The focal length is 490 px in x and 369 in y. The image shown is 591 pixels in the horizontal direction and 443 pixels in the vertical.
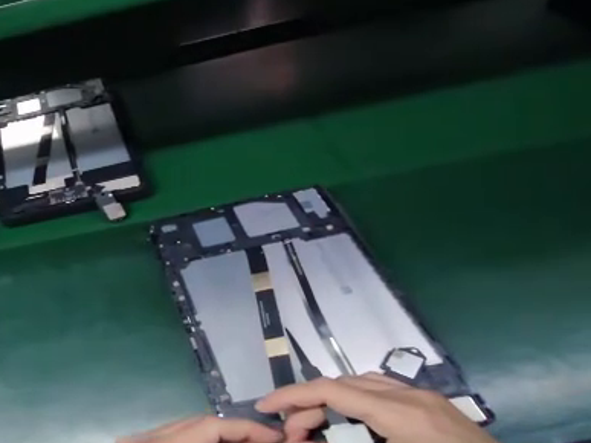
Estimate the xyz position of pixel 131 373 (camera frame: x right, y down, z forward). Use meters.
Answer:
(-0.118, 0.151, 0.343)

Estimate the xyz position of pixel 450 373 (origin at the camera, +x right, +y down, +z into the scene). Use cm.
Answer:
(8.7, 12.3, 34.5)

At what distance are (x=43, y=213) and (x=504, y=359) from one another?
1.277 feet

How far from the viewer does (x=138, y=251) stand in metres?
0.42

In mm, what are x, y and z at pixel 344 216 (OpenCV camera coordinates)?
(34, -5, 427)

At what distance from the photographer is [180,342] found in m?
0.36

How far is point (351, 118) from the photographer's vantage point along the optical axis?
54.6cm

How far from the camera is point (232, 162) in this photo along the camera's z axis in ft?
1.61

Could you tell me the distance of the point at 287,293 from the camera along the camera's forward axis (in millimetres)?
373

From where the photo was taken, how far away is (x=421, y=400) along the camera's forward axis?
27.5cm

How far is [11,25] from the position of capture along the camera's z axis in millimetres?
726

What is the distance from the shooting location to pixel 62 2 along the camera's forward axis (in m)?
0.75

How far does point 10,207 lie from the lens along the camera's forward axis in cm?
41.0
